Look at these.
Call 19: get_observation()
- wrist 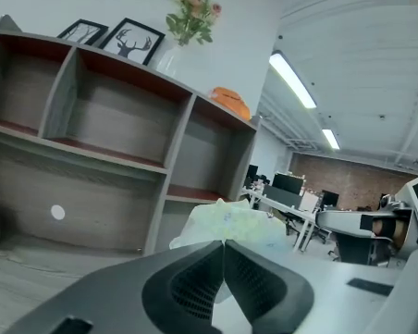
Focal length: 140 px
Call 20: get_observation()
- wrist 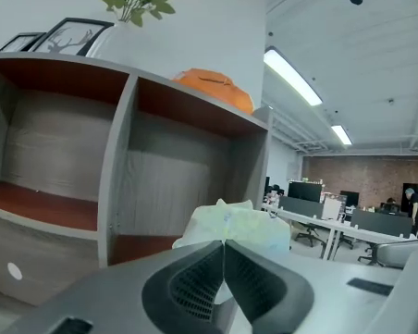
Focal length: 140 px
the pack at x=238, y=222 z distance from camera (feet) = 0.4
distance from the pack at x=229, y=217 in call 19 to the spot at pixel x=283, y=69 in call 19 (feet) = 6.7
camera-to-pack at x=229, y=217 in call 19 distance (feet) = 0.4
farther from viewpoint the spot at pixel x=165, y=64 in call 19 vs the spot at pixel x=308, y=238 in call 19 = spot at pixel x=308, y=238 in call 19
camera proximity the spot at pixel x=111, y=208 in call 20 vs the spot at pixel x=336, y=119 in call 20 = spot at pixel x=111, y=208 in call 20
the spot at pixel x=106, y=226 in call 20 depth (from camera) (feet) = 0.5
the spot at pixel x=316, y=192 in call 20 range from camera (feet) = 6.4
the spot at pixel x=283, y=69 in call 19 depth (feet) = 4.6
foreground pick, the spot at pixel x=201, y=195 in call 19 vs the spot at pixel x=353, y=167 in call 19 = spot at pixel x=201, y=195 in call 19
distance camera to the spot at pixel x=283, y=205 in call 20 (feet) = 7.8
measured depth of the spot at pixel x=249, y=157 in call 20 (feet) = 1.0
